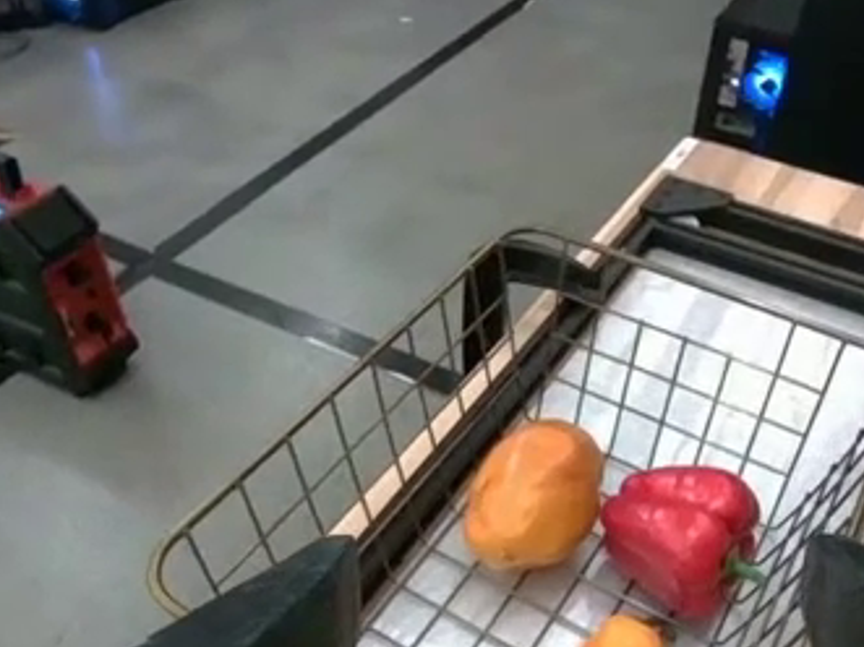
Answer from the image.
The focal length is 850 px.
Query: Taking max over x of the image's centre point and the red pepper seen at (679, 515), which would be picked, the centre or the object?
Result: The object
Query: Does the left side of the frame lie nearer to the red pepper seen at (679, 515) than the right side does?
Result: No
